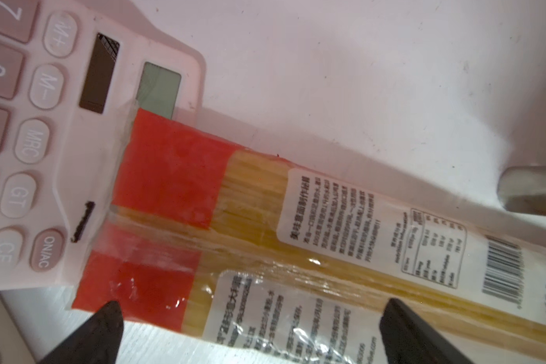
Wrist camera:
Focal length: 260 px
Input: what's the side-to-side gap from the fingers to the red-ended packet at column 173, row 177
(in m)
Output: 0.035 m left
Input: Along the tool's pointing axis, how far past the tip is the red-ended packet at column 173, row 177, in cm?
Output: 4.7 cm
